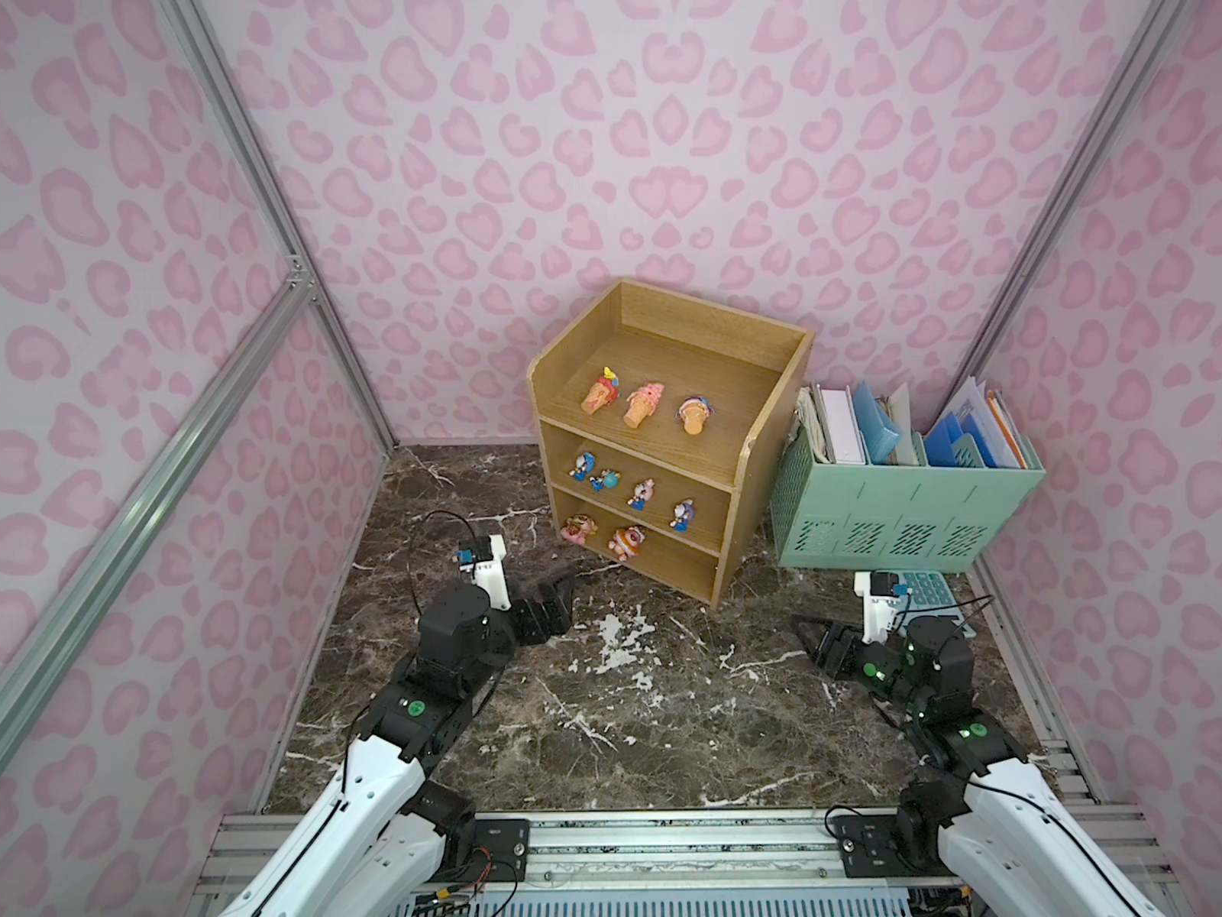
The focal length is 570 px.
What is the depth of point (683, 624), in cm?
95.9
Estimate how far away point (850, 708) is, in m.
0.87
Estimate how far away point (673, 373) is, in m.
0.88
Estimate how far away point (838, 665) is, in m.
0.70
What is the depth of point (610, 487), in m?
0.92
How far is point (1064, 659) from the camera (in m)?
0.93
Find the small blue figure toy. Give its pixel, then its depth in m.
(586, 461), 0.932 m
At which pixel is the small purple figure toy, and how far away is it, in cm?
(683, 510), 86.6 cm
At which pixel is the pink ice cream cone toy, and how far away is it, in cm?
(644, 402), 79.0 cm
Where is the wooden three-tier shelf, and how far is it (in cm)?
(660, 409), 80.8 cm
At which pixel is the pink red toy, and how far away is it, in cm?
(626, 542), 99.9 cm
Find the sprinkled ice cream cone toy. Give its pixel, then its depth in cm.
(606, 388), 81.3 cm
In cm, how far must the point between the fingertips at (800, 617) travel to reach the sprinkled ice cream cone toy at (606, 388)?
42.6
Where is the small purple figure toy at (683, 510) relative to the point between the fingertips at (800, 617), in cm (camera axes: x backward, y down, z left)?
-5.7, -14.9, 16.0
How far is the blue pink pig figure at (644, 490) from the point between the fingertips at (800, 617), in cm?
29.6
